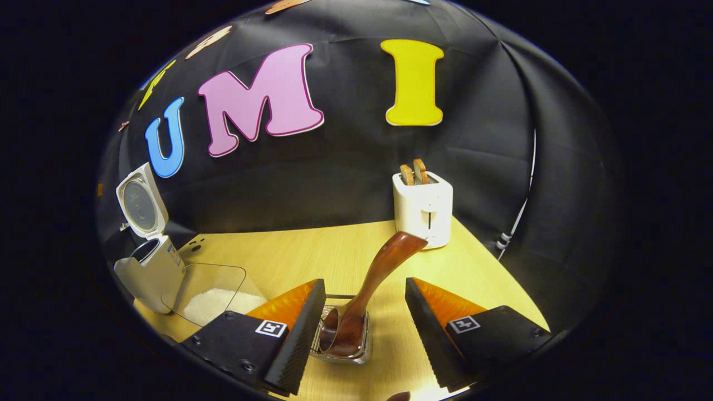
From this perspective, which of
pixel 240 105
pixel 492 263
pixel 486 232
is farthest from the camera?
pixel 486 232

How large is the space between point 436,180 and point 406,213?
0.125 metres

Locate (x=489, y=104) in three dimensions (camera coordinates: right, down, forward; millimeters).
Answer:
(369, -323, 312)

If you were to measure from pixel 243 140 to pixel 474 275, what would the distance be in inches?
25.39

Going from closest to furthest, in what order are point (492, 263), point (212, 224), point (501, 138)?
point (492, 263) → point (501, 138) → point (212, 224)

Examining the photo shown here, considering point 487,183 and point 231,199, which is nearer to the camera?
point 487,183

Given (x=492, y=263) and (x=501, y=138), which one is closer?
(x=492, y=263)

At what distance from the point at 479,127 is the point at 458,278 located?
17.23 inches

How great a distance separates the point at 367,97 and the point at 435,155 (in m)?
0.261

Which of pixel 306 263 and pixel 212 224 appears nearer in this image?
pixel 306 263

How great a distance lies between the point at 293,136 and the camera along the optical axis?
1.277 feet

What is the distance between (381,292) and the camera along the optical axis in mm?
283

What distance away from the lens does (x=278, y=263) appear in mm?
413

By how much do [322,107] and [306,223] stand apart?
39.7 centimetres

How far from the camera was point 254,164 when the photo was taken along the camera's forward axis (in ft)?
1.383

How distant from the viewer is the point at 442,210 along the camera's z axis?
31.9cm

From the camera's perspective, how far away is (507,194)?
1.305 ft

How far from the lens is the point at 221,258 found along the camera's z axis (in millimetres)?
440

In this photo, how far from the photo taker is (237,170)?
16.66 inches

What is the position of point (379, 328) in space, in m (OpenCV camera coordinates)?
(0.033, 0.212, 0.208)

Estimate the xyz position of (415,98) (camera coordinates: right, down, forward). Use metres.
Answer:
(0.144, -0.304, 0.349)

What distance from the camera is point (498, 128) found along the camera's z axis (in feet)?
1.097

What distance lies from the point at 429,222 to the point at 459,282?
14.8 centimetres
